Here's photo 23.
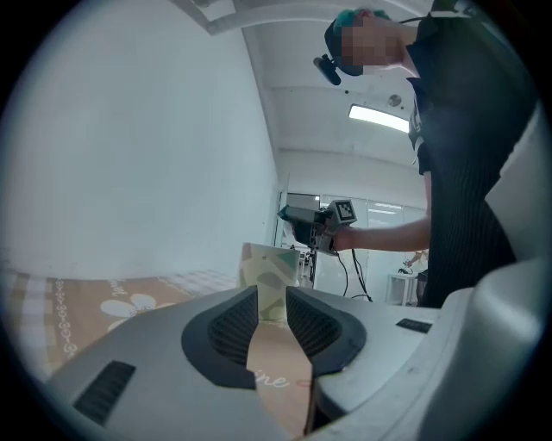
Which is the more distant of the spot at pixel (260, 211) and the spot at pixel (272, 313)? spot at pixel (260, 211)
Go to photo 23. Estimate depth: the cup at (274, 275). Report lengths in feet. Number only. 1.0
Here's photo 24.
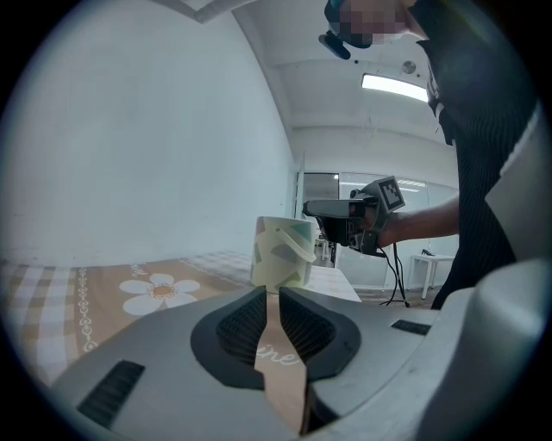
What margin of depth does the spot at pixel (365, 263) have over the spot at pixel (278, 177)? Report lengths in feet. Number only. 2.4
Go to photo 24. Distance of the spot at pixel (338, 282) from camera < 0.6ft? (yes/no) No.
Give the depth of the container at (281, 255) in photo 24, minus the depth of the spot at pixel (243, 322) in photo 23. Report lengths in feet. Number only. 0.7
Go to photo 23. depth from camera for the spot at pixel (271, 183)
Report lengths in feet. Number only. 7.3
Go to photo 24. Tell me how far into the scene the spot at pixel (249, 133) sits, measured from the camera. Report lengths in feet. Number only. 2.9
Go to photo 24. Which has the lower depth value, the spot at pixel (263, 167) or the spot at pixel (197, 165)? spot at pixel (197, 165)
